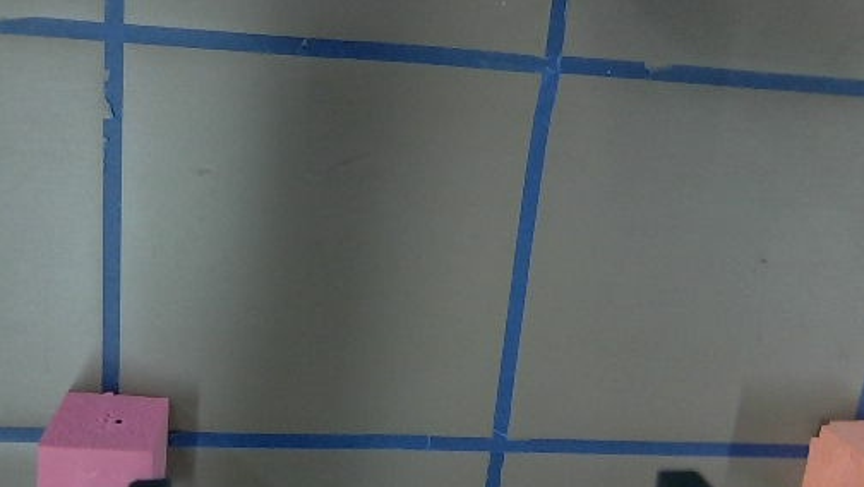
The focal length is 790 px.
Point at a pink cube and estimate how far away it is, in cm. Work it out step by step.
Position in the image: (105, 443)
Endpoints: (37, 466), (164, 473)
Span in the image = √((164 - 37)² + (473 - 466)²) = 127 px
Actual span ≈ 6.5 cm
Depth = focal length · actual span / span in the image = 790 · 6.5 / 127 = 40.4 cm
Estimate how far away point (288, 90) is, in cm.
43.6
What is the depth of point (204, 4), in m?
0.42
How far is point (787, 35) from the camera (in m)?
0.45
